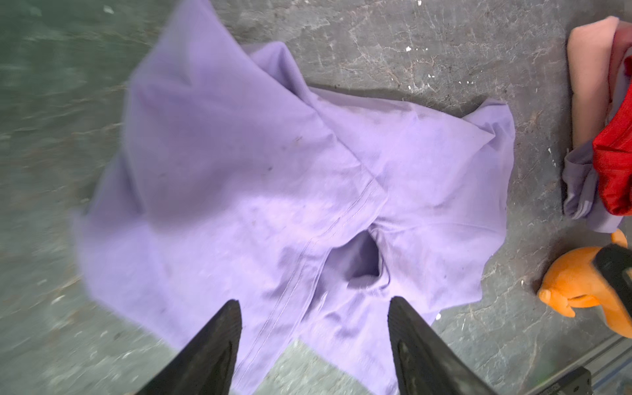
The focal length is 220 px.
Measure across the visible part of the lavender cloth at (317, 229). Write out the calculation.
Real size ≈ 36.5 cm
Opposite edges: (114, 158), (479, 286)
Size in pixels = √((479 − 114)² + (286 − 158)²) = 387 px
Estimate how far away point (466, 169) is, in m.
0.23
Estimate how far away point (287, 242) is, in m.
0.17
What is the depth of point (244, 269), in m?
0.17
